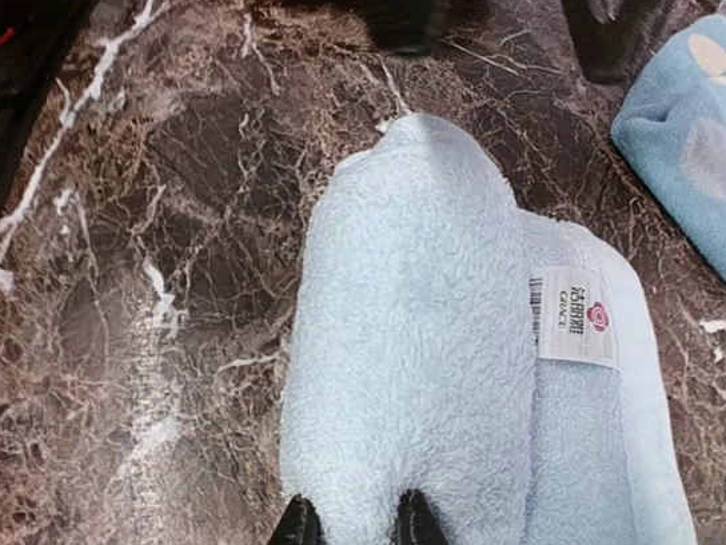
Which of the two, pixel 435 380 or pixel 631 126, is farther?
pixel 631 126

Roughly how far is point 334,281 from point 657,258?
0.16 meters

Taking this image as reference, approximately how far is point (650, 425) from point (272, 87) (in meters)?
0.21

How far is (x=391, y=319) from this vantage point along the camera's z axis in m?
0.10

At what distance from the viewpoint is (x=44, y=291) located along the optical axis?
0.464ft

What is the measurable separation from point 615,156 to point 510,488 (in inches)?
7.22

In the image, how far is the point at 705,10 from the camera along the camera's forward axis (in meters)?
0.37

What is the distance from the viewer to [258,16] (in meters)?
0.23

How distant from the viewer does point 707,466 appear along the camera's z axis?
131mm

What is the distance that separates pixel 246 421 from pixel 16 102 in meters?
0.21

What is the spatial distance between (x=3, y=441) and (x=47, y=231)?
0.08 meters

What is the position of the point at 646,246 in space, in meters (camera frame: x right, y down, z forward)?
(0.127, -0.012, 0.178)

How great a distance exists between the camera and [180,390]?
0.433 ft

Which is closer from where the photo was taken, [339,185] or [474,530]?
[474,530]

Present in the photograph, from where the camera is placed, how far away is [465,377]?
92mm

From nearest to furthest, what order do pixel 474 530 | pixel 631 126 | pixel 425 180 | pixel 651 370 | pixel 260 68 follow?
pixel 474 530, pixel 425 180, pixel 651 370, pixel 631 126, pixel 260 68

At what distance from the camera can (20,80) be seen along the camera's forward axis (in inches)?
7.36

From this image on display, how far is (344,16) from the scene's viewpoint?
0.24 meters

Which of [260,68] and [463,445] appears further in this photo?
[260,68]

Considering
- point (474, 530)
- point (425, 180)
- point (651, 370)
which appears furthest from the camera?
point (651, 370)

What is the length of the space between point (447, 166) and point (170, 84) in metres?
0.16

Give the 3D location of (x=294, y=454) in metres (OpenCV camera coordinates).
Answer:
(-0.014, 0.038, 0.090)

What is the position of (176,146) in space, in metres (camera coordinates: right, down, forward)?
(-0.079, -0.054, 0.179)
